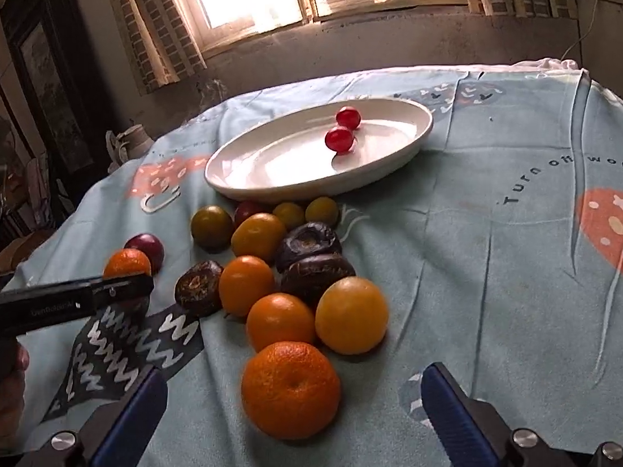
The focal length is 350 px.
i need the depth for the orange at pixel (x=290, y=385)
14.0 centimetres
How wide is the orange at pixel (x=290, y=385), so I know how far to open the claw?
4.4 centimetres
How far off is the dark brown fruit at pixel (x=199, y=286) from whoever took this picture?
23.6 centimetres
